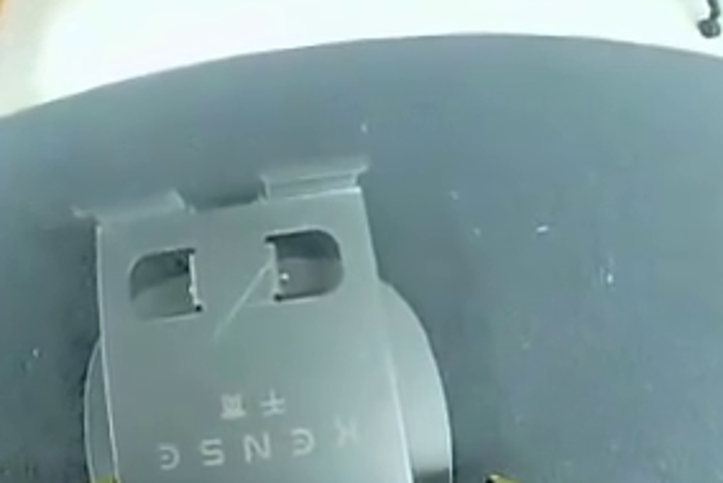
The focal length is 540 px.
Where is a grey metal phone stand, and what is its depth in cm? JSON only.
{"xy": [261, 399], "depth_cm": 10.6}
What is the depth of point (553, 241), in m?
0.135
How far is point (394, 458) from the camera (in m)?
0.103
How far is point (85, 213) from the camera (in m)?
0.138
